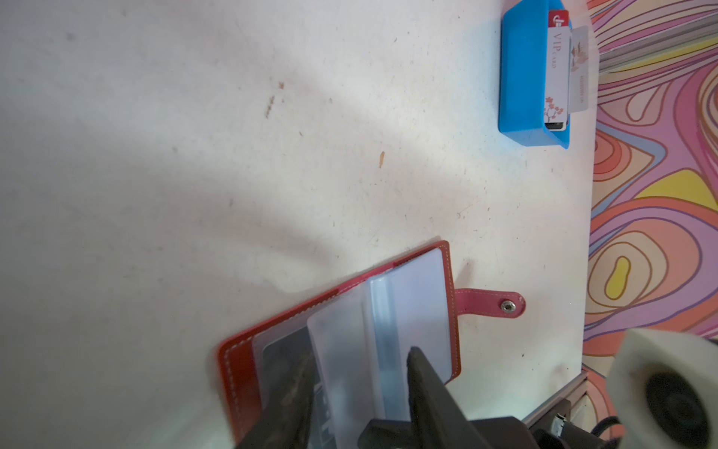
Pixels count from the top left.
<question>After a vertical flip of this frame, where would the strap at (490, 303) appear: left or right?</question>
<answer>right</answer>
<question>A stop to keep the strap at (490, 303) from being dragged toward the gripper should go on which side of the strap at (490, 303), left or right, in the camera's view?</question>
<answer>left</answer>
